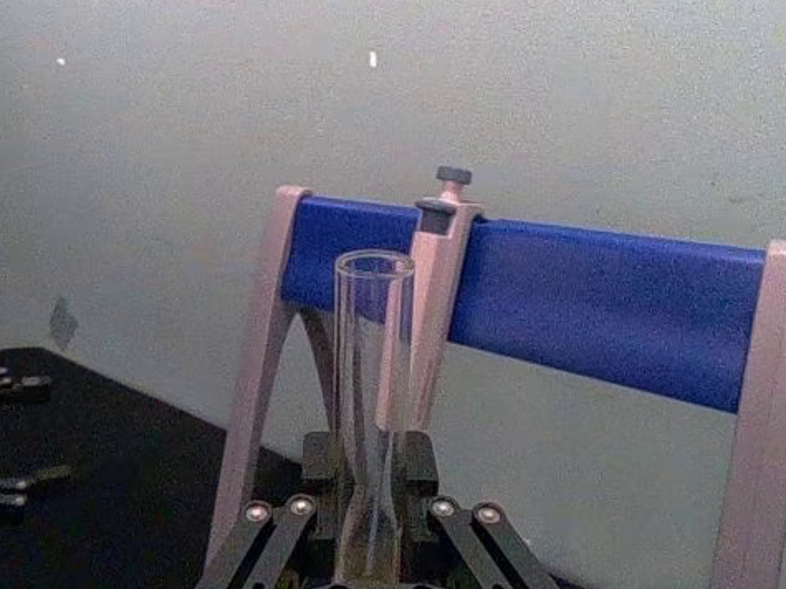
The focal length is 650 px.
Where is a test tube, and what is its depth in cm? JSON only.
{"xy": [383, 401], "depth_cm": 13.3}
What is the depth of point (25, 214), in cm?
86.6
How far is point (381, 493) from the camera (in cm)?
13.8
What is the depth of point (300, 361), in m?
0.60
